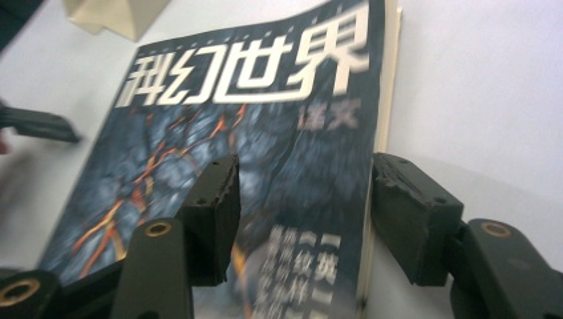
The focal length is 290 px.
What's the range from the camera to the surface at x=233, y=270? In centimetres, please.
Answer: 9.4 centimetres
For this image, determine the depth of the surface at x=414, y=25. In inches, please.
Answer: 5.1 inches
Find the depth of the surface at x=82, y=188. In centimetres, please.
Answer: 18.2 centimetres
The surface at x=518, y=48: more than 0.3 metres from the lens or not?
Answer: no
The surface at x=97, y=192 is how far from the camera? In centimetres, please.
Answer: 17.3 centimetres
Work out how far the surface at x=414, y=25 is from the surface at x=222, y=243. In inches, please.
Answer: 4.9 inches
